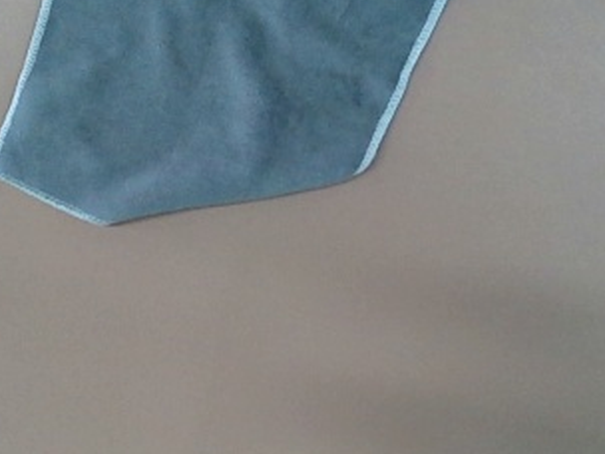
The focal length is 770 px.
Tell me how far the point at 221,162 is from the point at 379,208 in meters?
0.11

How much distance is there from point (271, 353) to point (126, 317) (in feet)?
0.35

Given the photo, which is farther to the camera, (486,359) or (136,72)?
(486,359)

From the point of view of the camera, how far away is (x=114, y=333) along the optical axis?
54.5 centimetres

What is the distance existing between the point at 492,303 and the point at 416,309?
52 millimetres

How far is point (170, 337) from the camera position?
546 mm

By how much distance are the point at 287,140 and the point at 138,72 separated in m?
0.11

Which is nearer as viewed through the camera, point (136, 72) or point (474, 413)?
point (136, 72)

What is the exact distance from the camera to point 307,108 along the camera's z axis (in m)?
0.52

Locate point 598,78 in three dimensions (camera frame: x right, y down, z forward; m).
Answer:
(0.191, -0.096, 0.523)

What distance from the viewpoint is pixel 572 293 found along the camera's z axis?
548 mm

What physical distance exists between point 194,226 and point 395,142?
0.15 m

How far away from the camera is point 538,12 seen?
0.51 meters

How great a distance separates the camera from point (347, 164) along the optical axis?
20.77 inches

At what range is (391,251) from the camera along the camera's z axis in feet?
1.77

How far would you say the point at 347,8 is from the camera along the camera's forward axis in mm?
508

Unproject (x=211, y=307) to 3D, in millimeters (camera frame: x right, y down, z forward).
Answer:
(-65, 57, 543)

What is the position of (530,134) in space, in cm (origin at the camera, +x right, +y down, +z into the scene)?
(15.0, -6.1, 52.8)

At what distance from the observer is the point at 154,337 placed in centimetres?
54.6
